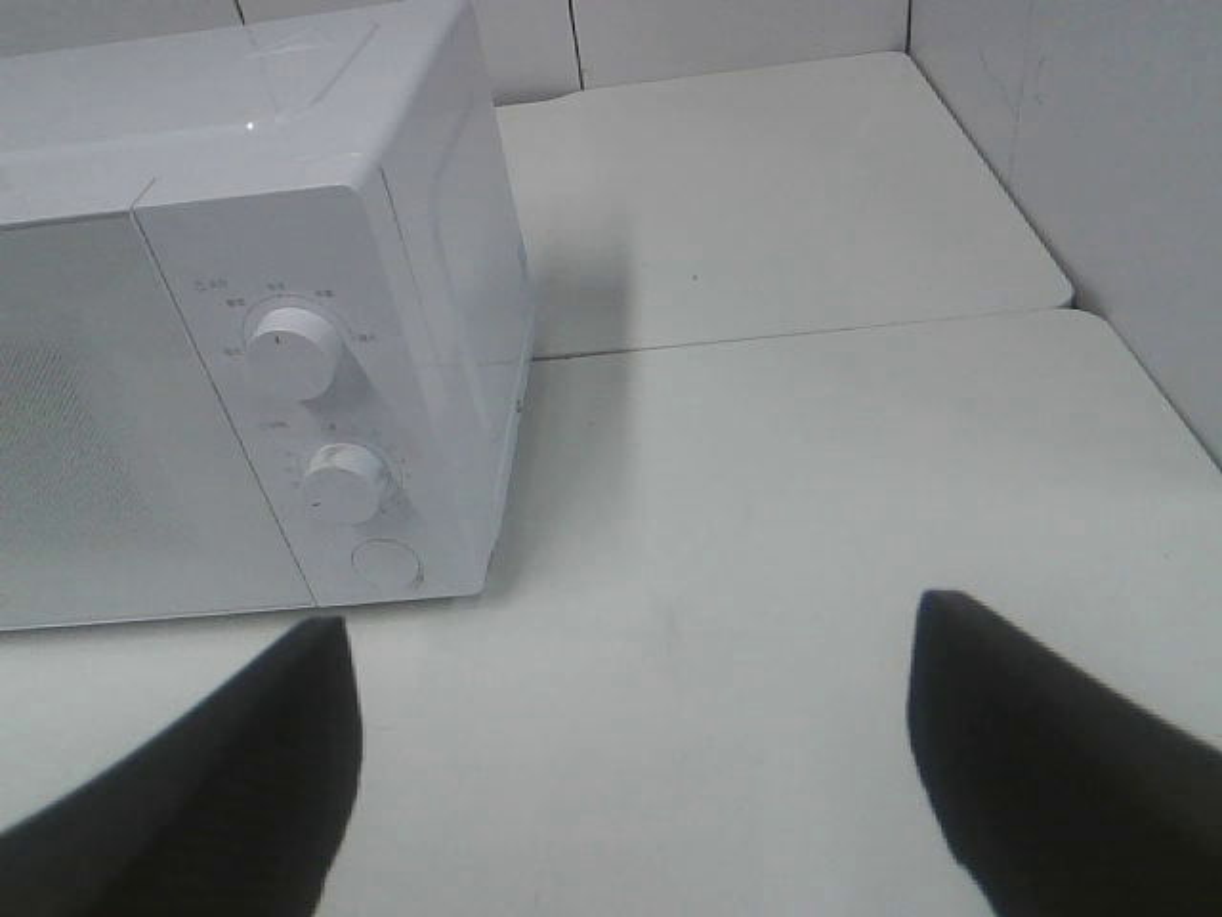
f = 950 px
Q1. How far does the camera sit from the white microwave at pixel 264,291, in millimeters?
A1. The depth is 397 mm.

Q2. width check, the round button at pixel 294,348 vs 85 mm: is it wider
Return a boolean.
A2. false

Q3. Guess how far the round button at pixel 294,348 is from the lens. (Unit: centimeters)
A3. The round button at pixel 294,348 sits about 39.4 cm away.

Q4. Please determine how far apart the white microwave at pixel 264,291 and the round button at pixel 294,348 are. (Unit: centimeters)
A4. Somewhere around 2.7 cm.

